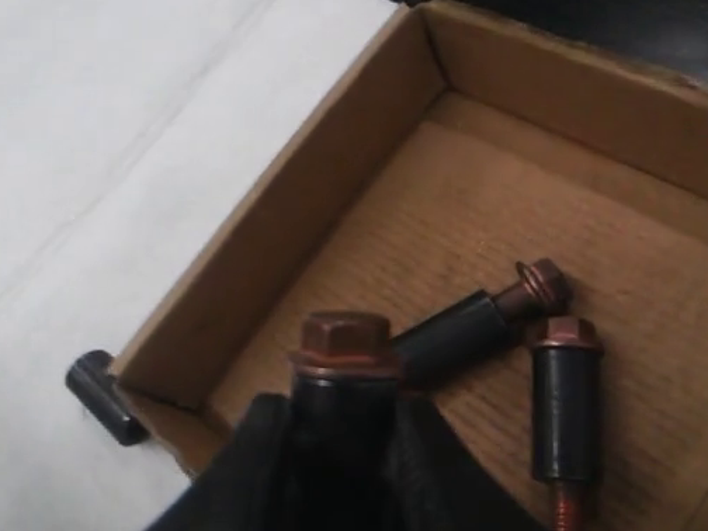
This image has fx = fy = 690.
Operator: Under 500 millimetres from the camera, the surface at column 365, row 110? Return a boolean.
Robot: True
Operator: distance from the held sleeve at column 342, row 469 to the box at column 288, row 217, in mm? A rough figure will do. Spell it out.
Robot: One hundred thirty-four millimetres
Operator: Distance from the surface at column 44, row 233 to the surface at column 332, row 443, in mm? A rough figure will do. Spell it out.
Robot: Two hundred thirty-one millimetres
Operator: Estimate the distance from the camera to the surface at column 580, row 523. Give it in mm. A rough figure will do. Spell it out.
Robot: One hundred eighty millimetres
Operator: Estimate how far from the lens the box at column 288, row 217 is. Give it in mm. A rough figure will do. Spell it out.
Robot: Two hundred thirty-two millimetres
